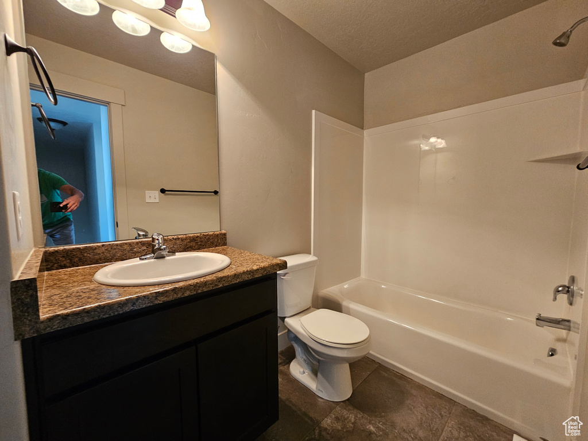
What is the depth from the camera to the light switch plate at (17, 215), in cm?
63.0
